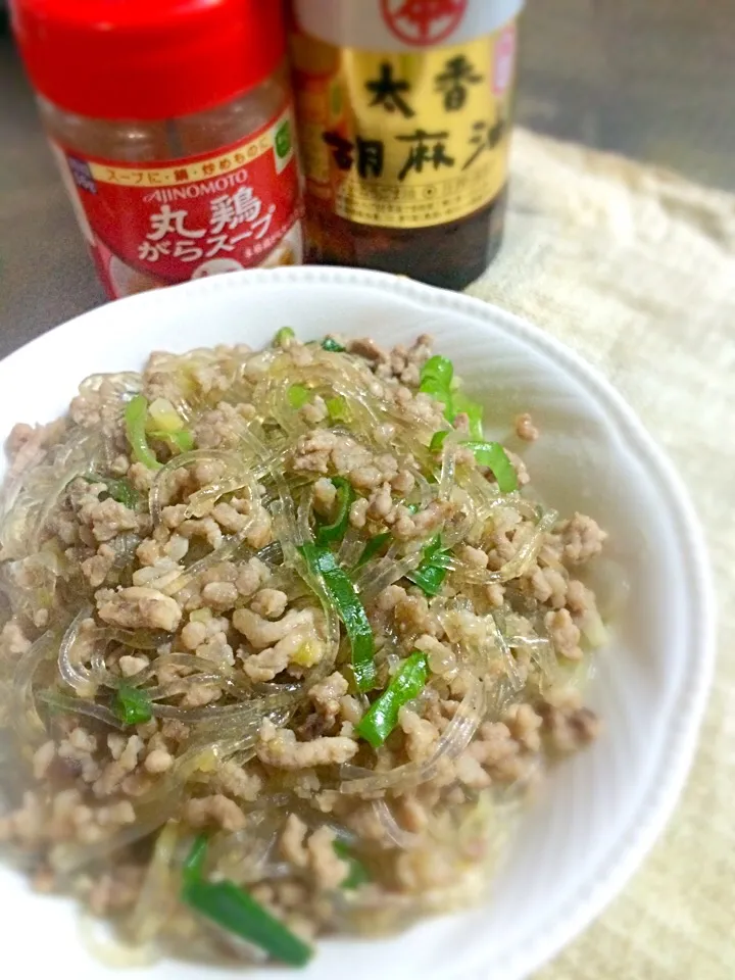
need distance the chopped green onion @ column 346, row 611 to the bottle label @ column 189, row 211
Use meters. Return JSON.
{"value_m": 0.111}
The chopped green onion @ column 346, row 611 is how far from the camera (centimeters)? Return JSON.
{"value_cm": 27.6}
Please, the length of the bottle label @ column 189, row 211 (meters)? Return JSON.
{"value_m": 0.056}
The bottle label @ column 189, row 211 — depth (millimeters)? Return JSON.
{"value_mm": 315}
